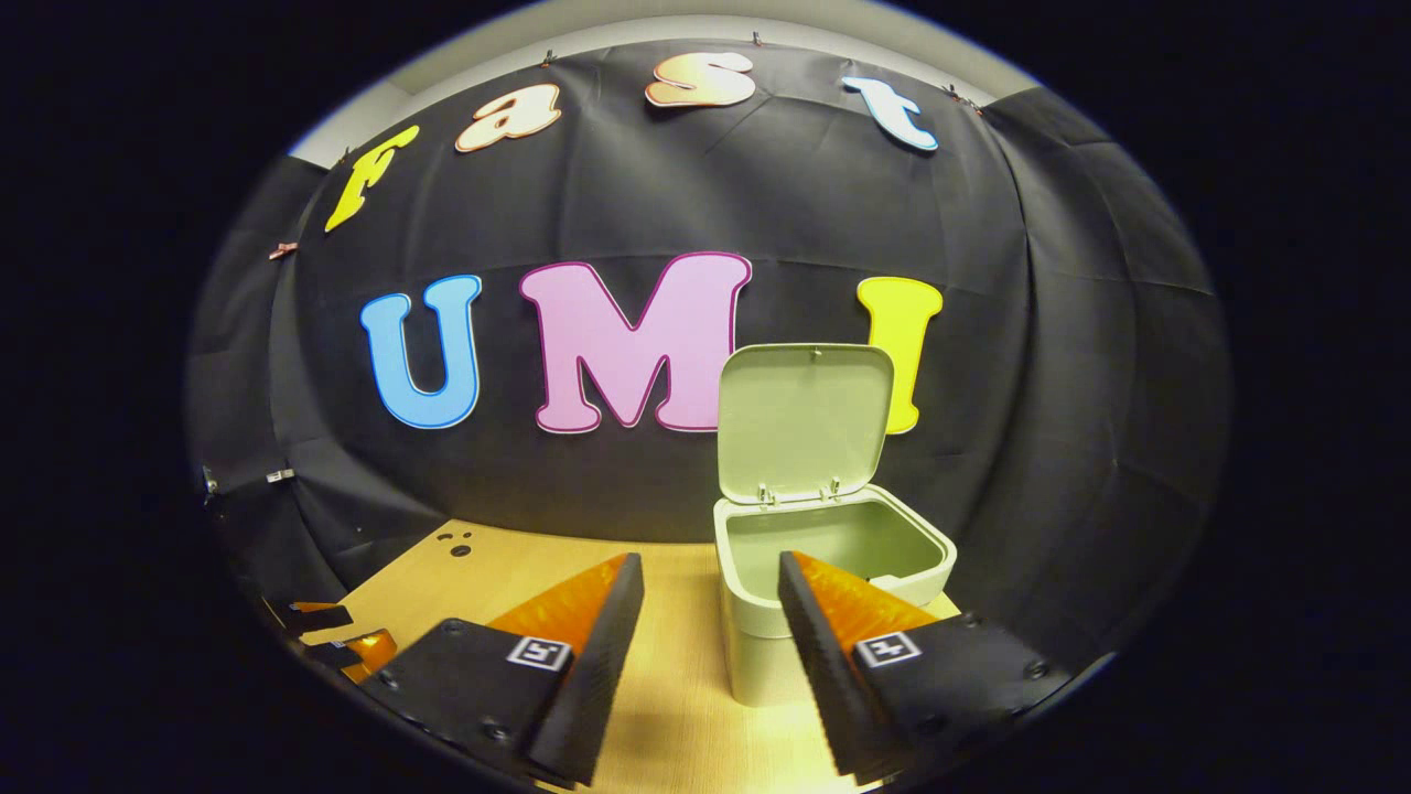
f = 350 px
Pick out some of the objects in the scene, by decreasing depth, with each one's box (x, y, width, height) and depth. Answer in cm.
1. pink letter M: [520, 253, 231, 180]; 50.6 cm
2. yellow letter I: [857, 277, 86, 157]; 49.2 cm
3. green trash bin: [714, 343, 243, 363]; 36.6 cm

